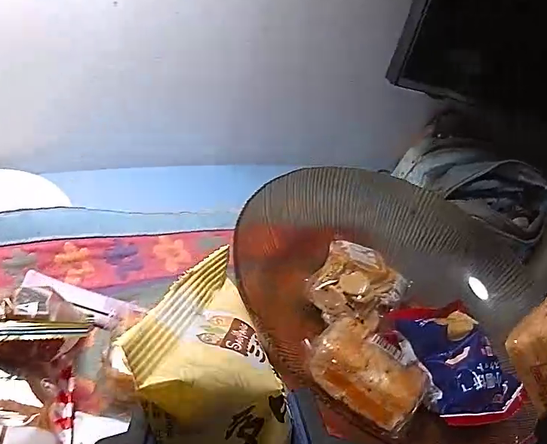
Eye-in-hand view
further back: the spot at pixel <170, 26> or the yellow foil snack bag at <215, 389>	The spot at pixel <170, 26>
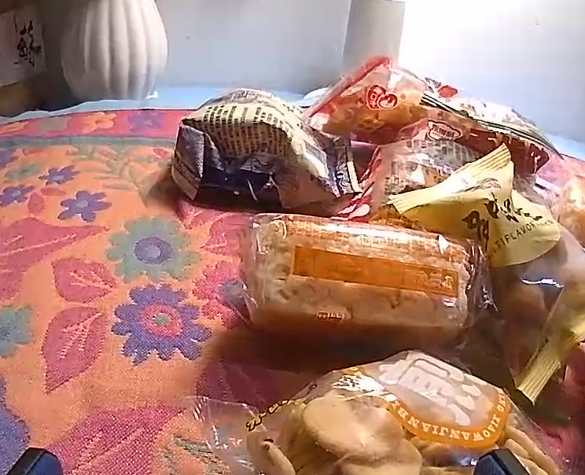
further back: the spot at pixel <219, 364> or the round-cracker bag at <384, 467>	The spot at pixel <219, 364>
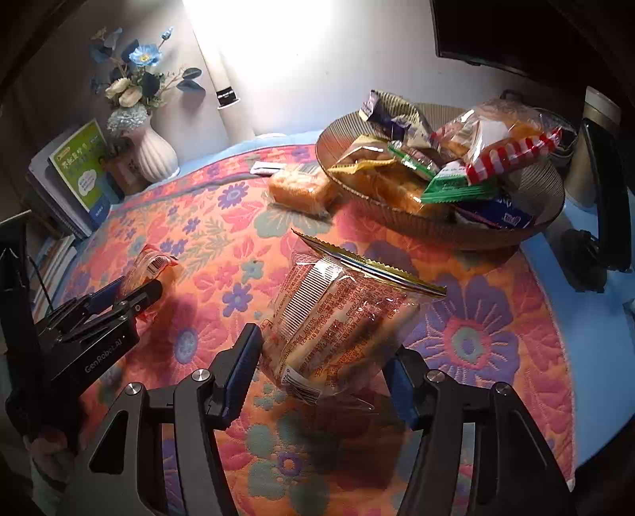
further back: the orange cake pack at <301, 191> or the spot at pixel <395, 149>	The orange cake pack at <301, 191>
